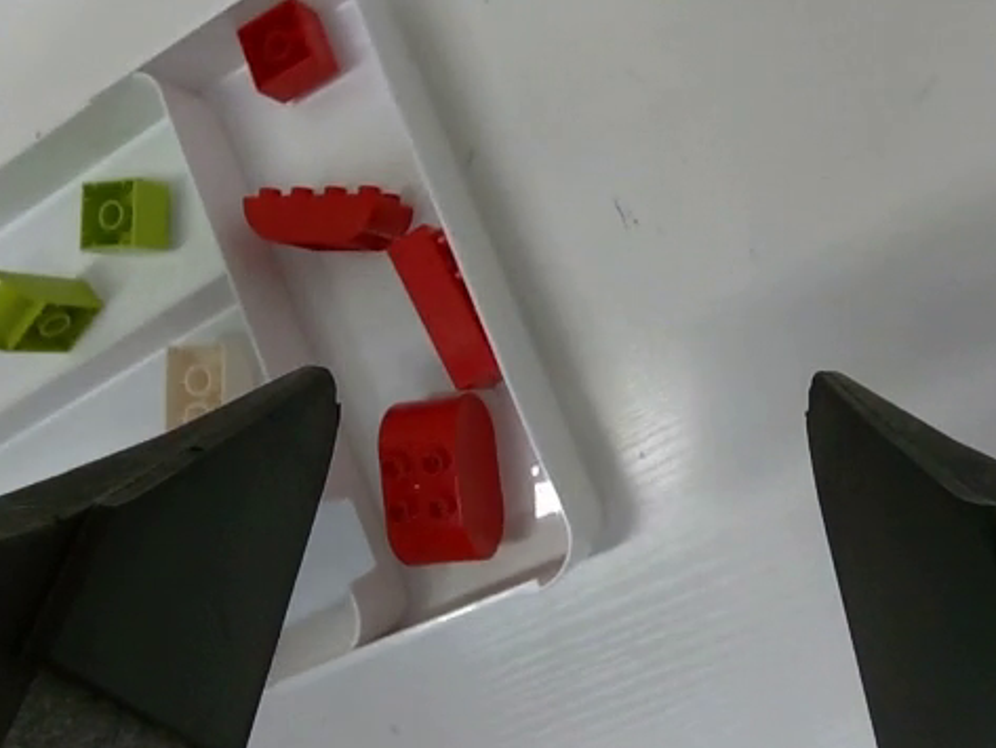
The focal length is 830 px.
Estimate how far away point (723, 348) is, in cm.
31.5
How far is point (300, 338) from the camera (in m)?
0.36
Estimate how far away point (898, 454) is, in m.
0.10
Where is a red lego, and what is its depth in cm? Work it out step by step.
Location: (439, 447)
Opposite edges: (432, 402), (449, 561)
Size in pixels = √((449 − 432)² + (561 − 402)²) = 160 px
Real size ≈ 5.8 cm
Distance from the camera = focal length × real size / size in pixels = 830 × 5.8 / 160 = 30.1 cm
